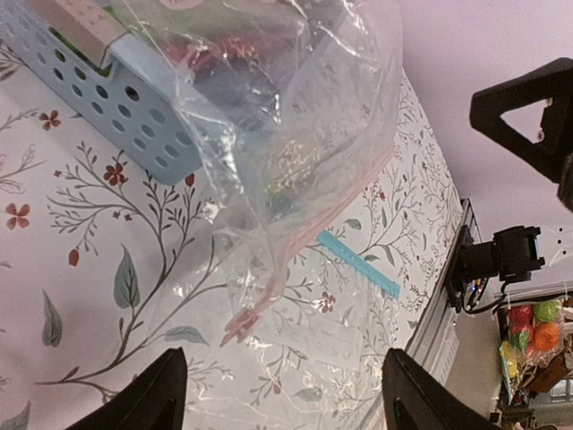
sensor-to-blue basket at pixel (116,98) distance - 113 millimeters
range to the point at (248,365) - 173 millimeters
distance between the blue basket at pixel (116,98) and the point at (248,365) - 164 millimeters
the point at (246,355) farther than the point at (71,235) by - 48 millimeters
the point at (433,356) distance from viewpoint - 338 millimeters
